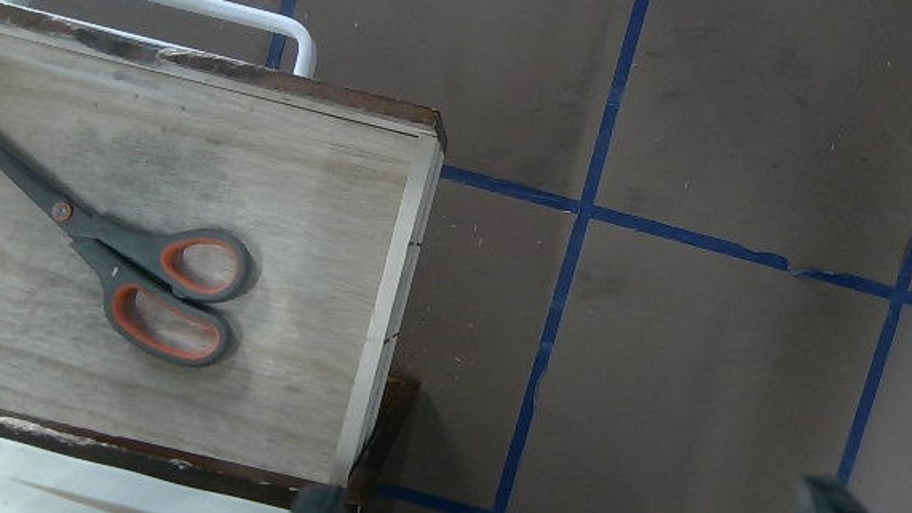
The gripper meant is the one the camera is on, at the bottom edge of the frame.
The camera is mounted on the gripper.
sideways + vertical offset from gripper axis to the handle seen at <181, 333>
left 7.8in, down 1.0in
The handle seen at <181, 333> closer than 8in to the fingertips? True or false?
false
